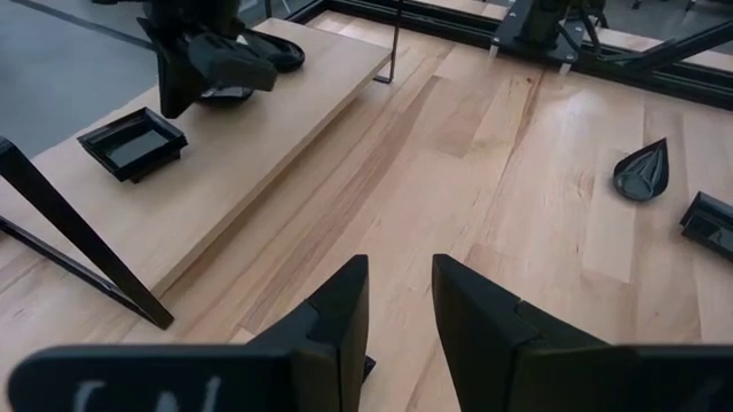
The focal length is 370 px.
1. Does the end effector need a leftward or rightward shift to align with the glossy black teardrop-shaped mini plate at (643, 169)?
Right.
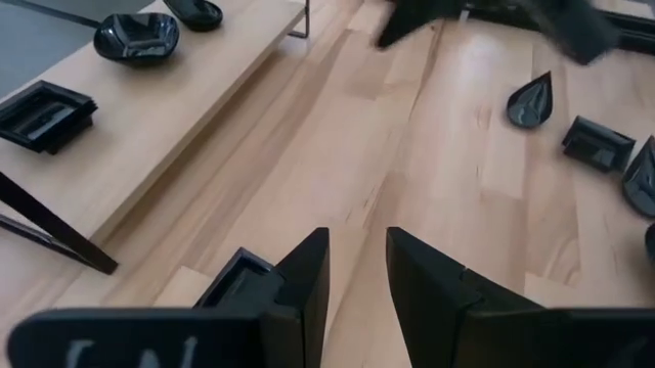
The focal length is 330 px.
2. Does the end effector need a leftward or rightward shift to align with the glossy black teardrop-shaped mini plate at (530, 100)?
Right.
